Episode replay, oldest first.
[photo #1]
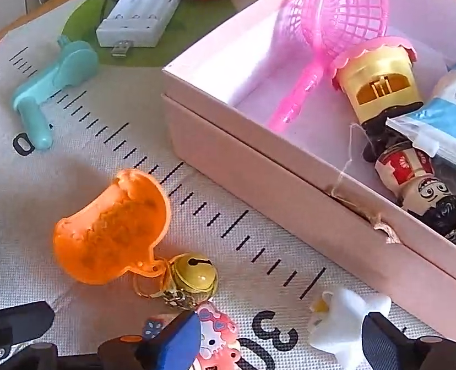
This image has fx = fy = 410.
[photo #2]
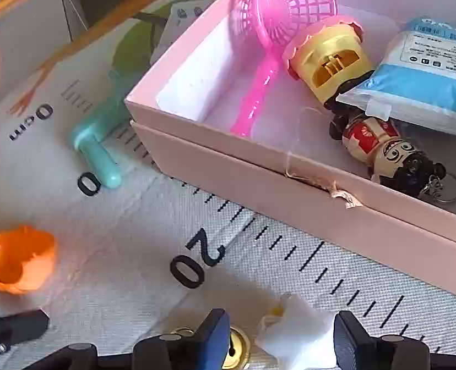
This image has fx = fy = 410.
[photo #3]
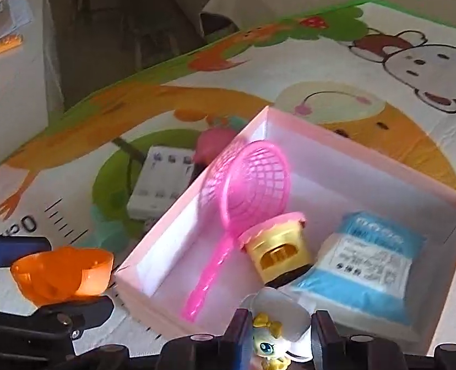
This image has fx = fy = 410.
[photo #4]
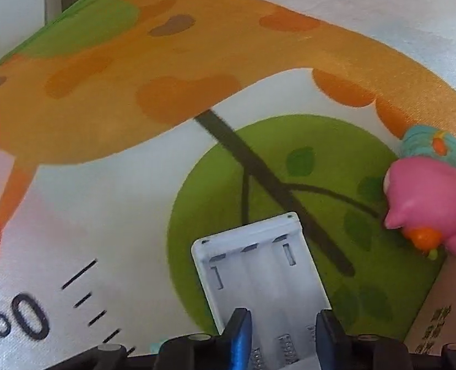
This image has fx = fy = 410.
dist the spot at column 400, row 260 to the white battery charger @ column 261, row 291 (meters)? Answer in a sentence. The straight-line distance between the spot at column 400, row 260 and the white battery charger @ column 261, row 291 is 0.077 m.
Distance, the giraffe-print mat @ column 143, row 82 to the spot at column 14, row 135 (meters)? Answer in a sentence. The straight-line distance between the giraffe-print mat @ column 143, row 82 and the spot at column 14, row 135 is 0.081 m.
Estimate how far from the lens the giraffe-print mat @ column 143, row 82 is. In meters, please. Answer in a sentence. The giraffe-print mat @ column 143, row 82 lies at roughly 0.232 m from the camera.
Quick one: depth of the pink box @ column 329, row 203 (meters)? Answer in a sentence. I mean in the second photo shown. The pink box @ column 329, row 203 has a depth from the camera of 0.172 m.
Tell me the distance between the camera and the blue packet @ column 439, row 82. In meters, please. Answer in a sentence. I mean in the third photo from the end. Along the camera's viewing axis, the blue packet @ column 439, row 82 is 0.184 m out.
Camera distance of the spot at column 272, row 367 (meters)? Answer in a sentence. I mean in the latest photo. The spot at column 272, row 367 sits 0.159 m from the camera.
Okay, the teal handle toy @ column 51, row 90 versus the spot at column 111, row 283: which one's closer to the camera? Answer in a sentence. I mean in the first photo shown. In the depth comparison of the teal handle toy @ column 51, row 90 and the spot at column 111, row 283, the closer one is the spot at column 111, row 283.
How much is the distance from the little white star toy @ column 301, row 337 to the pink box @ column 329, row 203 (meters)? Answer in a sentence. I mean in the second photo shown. The segment joining the little white star toy @ column 301, row 337 and the pink box @ column 329, row 203 has a length of 0.062 m.
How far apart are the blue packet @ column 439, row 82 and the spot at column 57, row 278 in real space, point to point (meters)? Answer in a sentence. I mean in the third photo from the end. The straight-line distance between the blue packet @ column 439, row 82 and the spot at column 57, row 278 is 0.245 m.
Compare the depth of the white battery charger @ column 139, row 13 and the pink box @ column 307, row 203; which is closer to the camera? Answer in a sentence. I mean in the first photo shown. Between the pink box @ column 307, row 203 and the white battery charger @ column 139, row 13, the nearer to the camera turns out to be the pink box.
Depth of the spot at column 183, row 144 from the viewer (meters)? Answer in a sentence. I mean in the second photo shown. From the lens, the spot at column 183, row 144 is about 0.198 m away.
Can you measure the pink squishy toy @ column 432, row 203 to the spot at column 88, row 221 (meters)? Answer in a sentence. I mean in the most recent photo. Between the pink squishy toy @ column 432, row 203 and the spot at column 88, row 221, the distance is 0.161 m.
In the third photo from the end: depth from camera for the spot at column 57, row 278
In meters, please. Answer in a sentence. The camera is separated from the spot at column 57, row 278 by 0.237 m.
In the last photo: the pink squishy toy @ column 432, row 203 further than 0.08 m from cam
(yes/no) yes
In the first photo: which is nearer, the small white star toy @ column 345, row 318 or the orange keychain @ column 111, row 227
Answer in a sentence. Of the two, the small white star toy @ column 345, row 318 and the orange keychain @ column 111, row 227, the one nearest the camera is the small white star toy.
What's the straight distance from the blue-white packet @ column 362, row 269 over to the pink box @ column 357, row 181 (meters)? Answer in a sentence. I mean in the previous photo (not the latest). Measured in 3D, the distance from the blue-white packet @ column 362, row 269 to the pink box @ column 357, row 181 is 0.101 m.
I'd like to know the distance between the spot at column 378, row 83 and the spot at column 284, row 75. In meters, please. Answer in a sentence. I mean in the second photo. Between the spot at column 378, row 83 and the spot at column 284, row 75, the distance is 0.086 m.
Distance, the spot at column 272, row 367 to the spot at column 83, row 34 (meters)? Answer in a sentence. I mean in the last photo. From the spot at column 272, row 367 to the spot at column 83, row 34 it is 0.291 m.
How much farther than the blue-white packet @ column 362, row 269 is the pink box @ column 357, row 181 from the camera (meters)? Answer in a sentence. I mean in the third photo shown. The additional distance from the camera to the pink box @ column 357, row 181, beyond the blue-white packet @ column 362, row 269, is 0.078 m.
